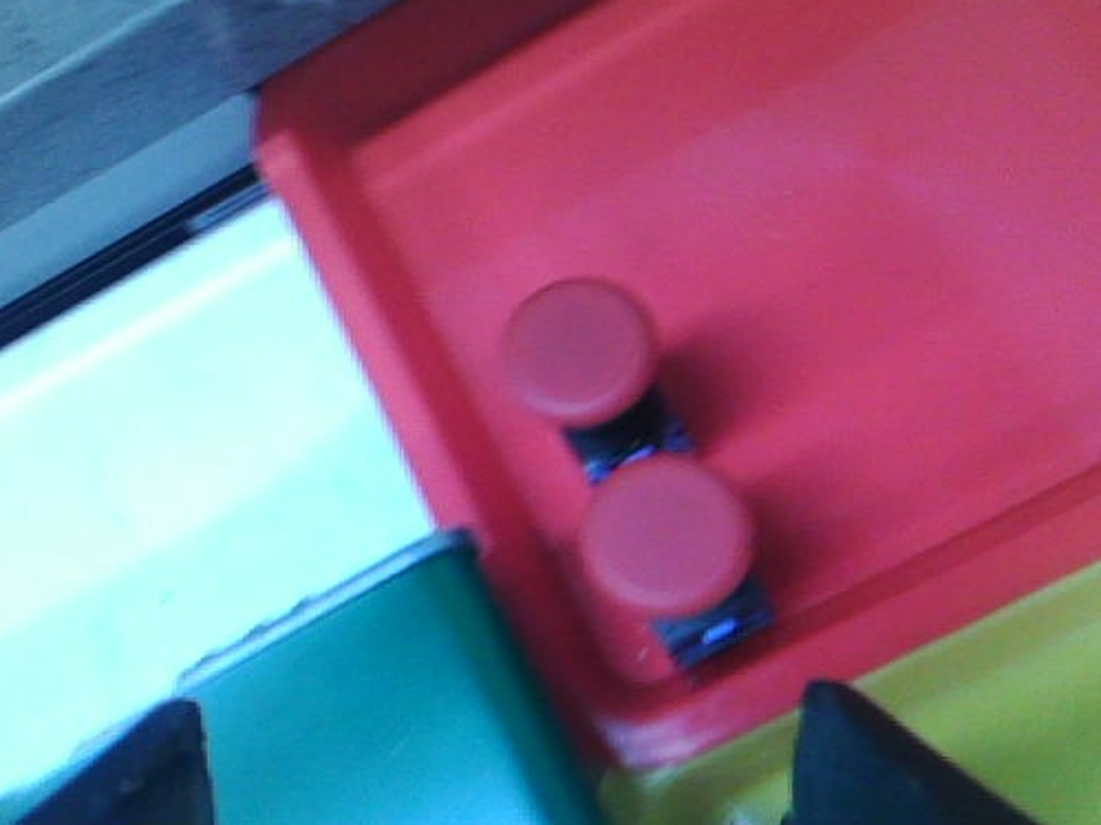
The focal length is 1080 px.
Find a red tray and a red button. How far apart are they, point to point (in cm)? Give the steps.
Red tray: pixel (901, 206), depth ≈ 32.2 cm
Red button: pixel (665, 534), depth ≈ 23.6 cm
Offset in the image plane ≈ 12.4 cm
Depth offset = 32.2 - 23.6 = 8.6 cm
Total distance = √(offset in the image plane² + depth offset²) = √(12.4² + 8.6²) = 15.1 cm
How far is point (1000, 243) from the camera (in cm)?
31.2
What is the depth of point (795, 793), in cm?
11.5
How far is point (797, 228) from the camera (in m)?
0.329
